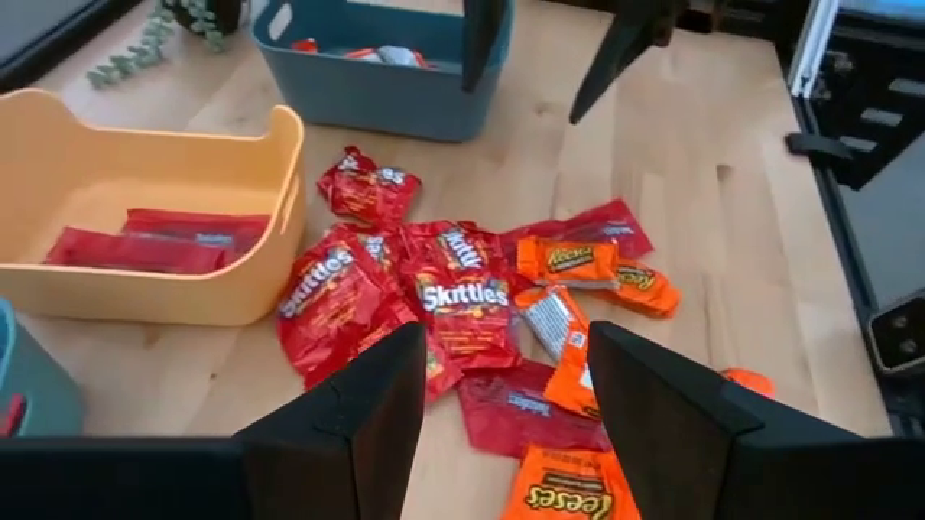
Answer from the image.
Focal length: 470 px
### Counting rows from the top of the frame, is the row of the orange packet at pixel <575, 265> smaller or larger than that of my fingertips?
Smaller.

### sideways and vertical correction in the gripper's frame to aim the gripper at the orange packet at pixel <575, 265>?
Right 6.4cm; down 5.5cm.

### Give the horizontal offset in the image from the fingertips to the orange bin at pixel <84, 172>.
Left 29.6cm.

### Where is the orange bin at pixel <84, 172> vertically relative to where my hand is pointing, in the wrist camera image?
Up 0.2cm.

